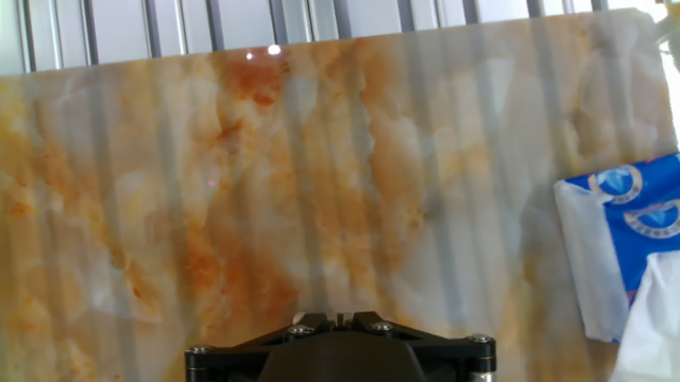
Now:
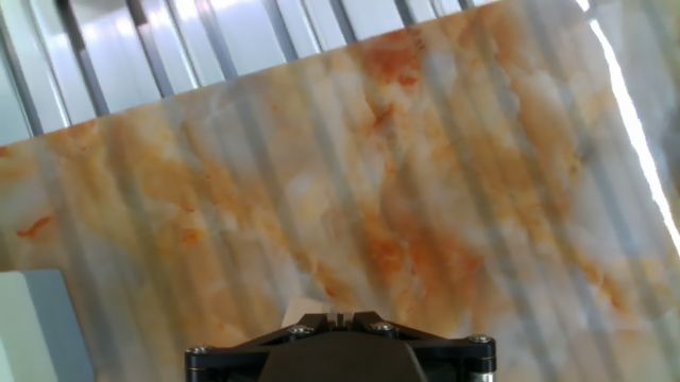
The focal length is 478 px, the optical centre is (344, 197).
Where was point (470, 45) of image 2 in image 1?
[337, 76]
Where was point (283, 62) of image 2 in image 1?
[144, 57]
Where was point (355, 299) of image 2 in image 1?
[159, 306]
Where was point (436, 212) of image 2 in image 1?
[261, 237]
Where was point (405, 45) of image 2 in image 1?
[269, 63]
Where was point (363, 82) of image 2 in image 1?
[219, 92]
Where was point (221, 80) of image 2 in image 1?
[82, 65]
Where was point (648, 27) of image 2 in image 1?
[539, 89]
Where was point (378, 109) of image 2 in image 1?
[226, 123]
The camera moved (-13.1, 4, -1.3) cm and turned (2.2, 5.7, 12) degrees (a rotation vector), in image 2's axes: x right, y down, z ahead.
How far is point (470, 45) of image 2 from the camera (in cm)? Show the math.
In image 1: (337, 76)
Lens distortion: small
Without the rotation = (337, 76) rotated by (-2.2, -5.7, -12) degrees = (267, 103)
Shift in x = 267 − 470 = -203 px
Pixels from centre = 267 − 344 = -77 px
Depth = (focal length × move right − pixels from centre × move ahead) ÷ shift = (478 × (-13.1) − (-77) × (-1.3)) ÷ (-203) = (-6261.8 − 100.1) ÷ (-203) = -6361.9 ÷ (-203) = 31.3 cm
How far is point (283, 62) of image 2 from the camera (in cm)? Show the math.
In image 1: (144, 57)
Lens distortion: small
Without the rotation = (144, 57) rotated by (-2.2, -5.7, -12) degrees = (63, 121)
Shift in x = 63 − 283 = -220 px
Pixels from centre = 63 − 344 = -281 px
Depth = (focal length × move right − pixels from centre × move ahead) ÷ shift = (478 × (-13.1) − (-281) × (-1.3)) ÷ (-220) = (-6261.8 − 365.3) ÷ (-220) = -6627.1 ÷ (-220) = 30.1 cm
